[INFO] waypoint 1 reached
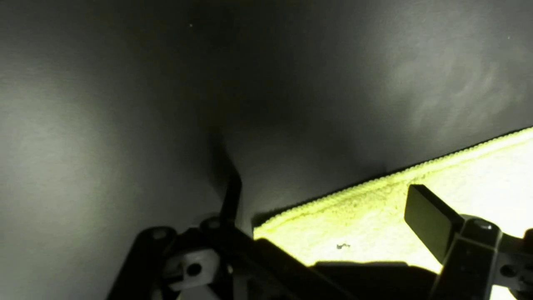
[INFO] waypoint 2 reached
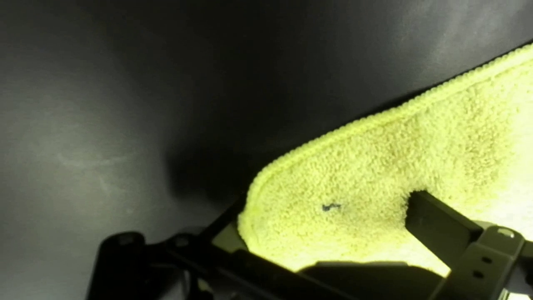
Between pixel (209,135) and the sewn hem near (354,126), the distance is 62 mm.
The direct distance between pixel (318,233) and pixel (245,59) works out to 88 mm.
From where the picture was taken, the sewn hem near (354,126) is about 132 mm away.
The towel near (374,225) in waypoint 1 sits 178 mm from the camera.
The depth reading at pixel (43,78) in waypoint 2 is 112 mm.
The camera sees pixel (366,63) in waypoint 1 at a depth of 143 mm.
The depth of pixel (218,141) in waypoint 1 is 148 mm.
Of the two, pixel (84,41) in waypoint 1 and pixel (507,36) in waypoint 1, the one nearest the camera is pixel (84,41) in waypoint 1.
